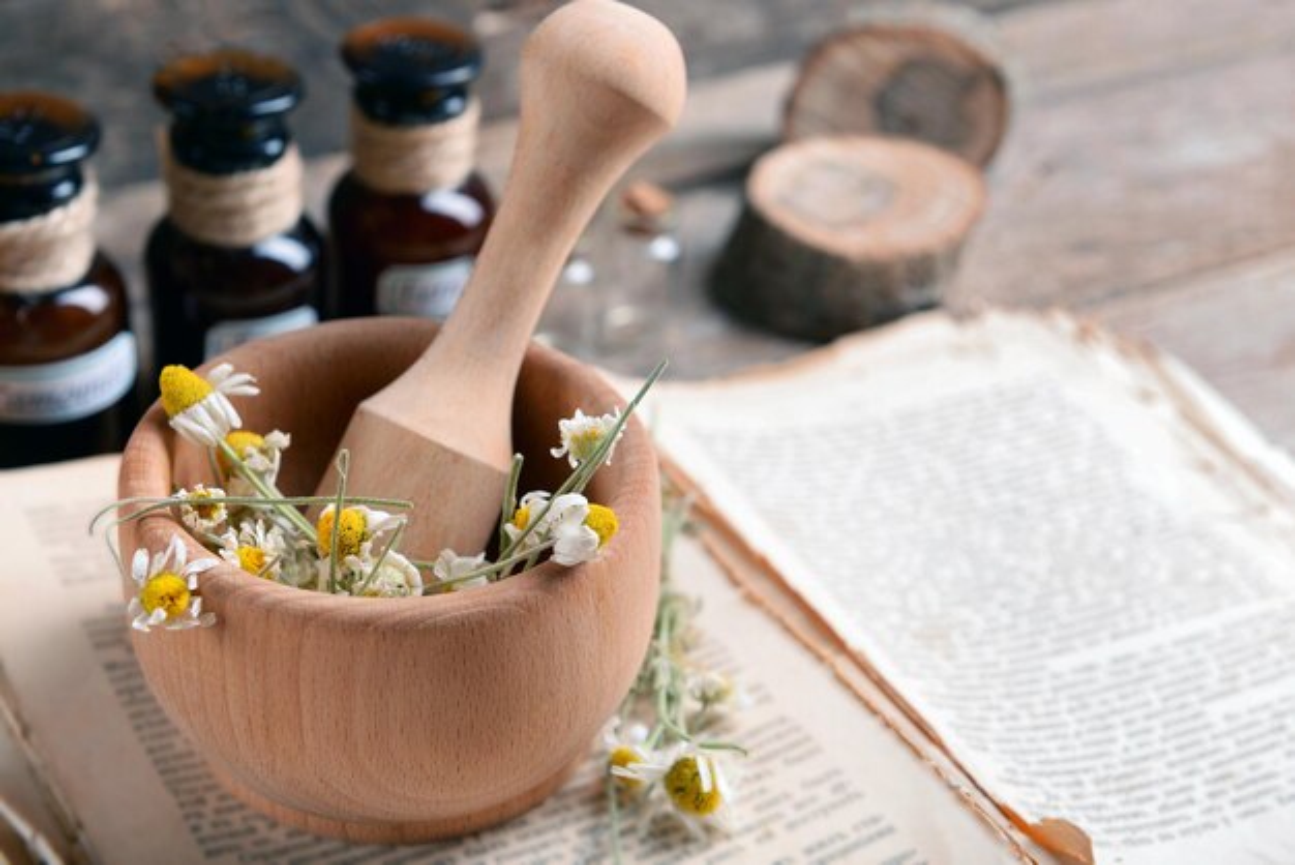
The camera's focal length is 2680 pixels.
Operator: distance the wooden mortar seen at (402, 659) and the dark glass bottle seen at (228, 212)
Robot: Approximately 0.200 m.
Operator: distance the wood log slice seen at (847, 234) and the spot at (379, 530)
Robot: Approximately 0.279 m.
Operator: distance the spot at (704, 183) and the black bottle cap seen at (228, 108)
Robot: Approximately 0.254 m.
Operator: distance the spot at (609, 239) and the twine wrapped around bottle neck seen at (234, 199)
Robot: Approximately 0.162 m.
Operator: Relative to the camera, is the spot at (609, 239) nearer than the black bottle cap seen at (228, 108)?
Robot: nope
